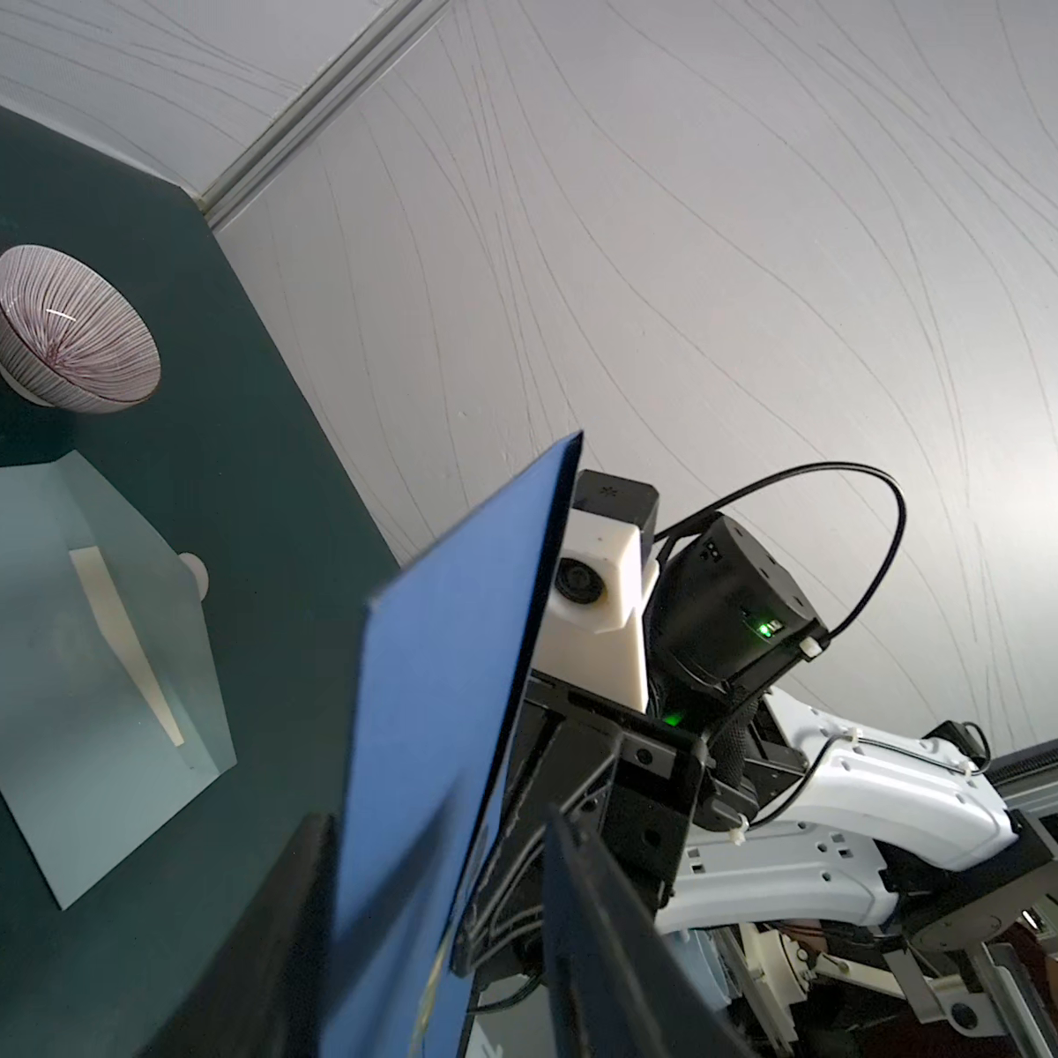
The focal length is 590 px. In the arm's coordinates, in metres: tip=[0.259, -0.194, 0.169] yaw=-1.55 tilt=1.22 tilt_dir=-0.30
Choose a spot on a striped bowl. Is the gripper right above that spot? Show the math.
Striped bowl: pixel (83, 343)
Spot straight below the gripper: (435, 847)
Gap right in the picture ≈ -0.084 m
Gap up in the picture ≈ 0.311 m
Picture right, in the arm's axes = (cos(yaw), sin(yaw)) = (cos(-1.55), sin(-1.55)) = (0.021, -1.000)
Picture up, in the arm's axes = (-sin(yaw), cos(yaw)) = (1.000, 0.021)
Move = gap right × picture right + gap up × picture up = -0.084 × (0.021, -1.000) + 0.311 × (1.000, 0.021) = (0.309, 0.091) m
New position = tip + move = (0.259, -0.194) + (0.309, 0.091) = (0.568, -0.103) m
Length of the move = √(0.309² + 0.091²) = 0.322 m
Lined up (within 0.02 m)? 0.322 ≥ 0.02, so no
